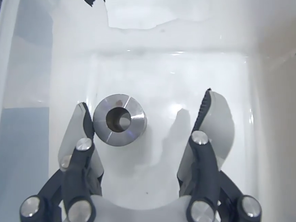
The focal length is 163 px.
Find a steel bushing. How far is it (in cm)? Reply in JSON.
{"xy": [118, 123], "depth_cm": 12.3}
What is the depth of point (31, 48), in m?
0.098
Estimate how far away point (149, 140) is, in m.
0.160
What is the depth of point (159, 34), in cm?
14.7
